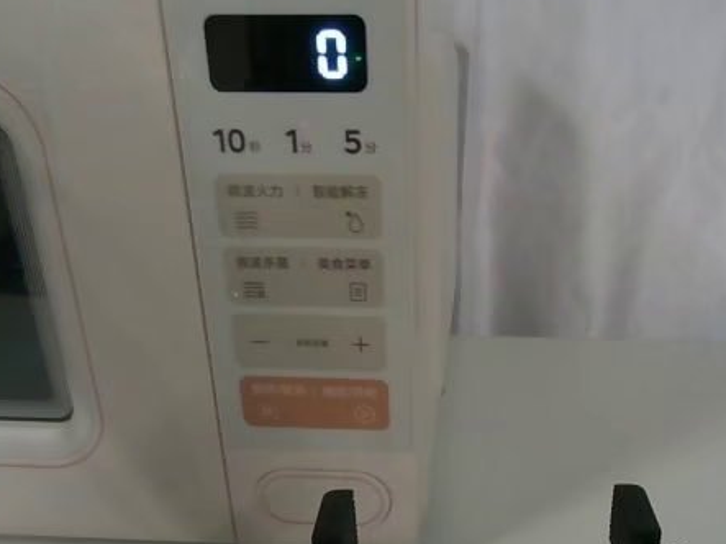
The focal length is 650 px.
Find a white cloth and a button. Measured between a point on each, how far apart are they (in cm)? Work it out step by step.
White cloth: at (721, 136), depth ≈ 54.1 cm
Button: at (269, 341), depth ≈ 24.7 cm
Difference in the image plane ≈ 33.3 cm
Depth difference = 54.1 - 24.7 = 29.4 cm
Straight-line distance = √(difference in the image plane² + depth difference²) = √(33.3² + 29.4²) = 44.4 cm
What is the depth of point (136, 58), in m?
0.212
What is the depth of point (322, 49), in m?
0.208
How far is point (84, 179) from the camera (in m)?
0.228
